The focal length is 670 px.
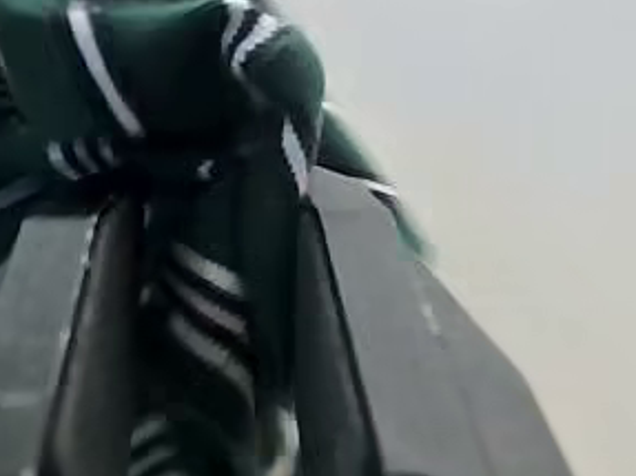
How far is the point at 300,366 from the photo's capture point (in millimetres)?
80

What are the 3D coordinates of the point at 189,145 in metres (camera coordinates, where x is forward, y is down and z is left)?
(0.082, -0.012, 0.016)

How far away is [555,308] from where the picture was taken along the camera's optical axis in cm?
15.4

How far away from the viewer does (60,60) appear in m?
0.078

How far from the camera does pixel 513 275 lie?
15.5 cm

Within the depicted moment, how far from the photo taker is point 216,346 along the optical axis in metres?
0.091

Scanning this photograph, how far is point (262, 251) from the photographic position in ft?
0.278

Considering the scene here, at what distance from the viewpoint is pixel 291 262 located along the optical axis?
0.083m

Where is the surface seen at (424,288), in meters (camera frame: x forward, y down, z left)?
(0.071, 0.005, -0.010)

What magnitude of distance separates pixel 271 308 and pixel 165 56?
1.35 inches

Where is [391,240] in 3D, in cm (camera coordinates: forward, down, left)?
(7.5, 0.0, -0.8)

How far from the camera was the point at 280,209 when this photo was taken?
81 millimetres

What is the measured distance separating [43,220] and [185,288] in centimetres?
2.2

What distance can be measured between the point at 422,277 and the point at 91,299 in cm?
3.3

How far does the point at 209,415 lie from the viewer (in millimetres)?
97

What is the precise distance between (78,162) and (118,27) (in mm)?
19
